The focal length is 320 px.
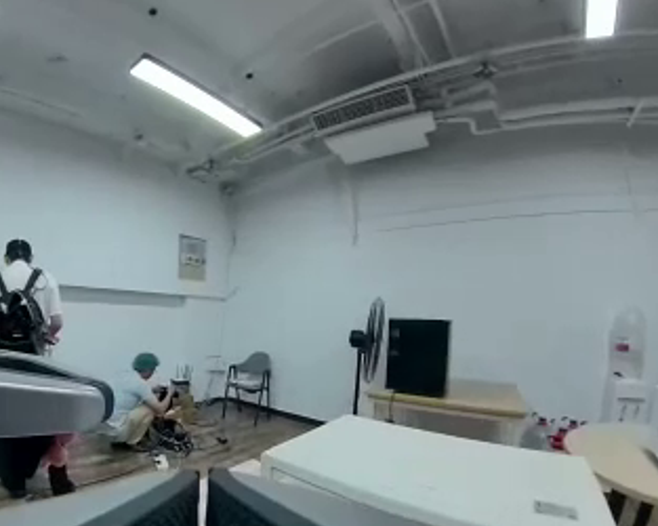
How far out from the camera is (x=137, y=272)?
299.5cm

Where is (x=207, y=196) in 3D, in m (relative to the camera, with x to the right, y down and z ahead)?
(-1.566, -0.930, 4.026)

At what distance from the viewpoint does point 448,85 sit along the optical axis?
2703mm

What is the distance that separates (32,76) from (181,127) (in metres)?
1.660

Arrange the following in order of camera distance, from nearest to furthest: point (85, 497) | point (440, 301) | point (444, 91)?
point (85, 497) < point (444, 91) < point (440, 301)

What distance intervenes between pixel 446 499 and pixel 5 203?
3.351m

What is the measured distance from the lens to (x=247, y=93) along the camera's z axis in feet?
9.911

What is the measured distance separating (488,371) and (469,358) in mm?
200

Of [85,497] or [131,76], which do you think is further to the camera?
[131,76]

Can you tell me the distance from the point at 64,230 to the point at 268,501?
332.5 centimetres

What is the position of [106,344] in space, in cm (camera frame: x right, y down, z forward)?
(-223.5, 79.1, 259.8)

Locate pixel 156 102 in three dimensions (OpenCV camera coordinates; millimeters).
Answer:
(-1594, -1705, 2767)

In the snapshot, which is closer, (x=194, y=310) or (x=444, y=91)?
(x=444, y=91)

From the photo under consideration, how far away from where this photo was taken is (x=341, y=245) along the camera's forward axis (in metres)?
3.599

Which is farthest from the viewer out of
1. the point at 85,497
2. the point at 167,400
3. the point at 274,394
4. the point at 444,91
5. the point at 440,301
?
the point at 274,394

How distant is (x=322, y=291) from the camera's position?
11.773ft

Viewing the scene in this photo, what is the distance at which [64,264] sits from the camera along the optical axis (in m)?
2.273

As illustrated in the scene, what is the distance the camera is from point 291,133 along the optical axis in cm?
329.9

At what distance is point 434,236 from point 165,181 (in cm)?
299.7

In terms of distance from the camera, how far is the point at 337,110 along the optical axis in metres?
2.806

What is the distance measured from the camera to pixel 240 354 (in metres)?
3.877

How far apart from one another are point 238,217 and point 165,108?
179.5 centimetres

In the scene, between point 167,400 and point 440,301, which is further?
point 440,301
